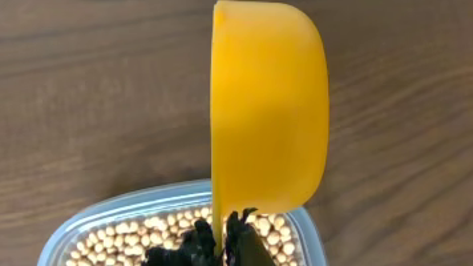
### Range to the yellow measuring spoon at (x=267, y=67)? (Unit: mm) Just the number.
97

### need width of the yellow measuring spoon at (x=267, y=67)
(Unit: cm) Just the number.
2.7

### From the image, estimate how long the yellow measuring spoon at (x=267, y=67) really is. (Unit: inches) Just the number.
2.1

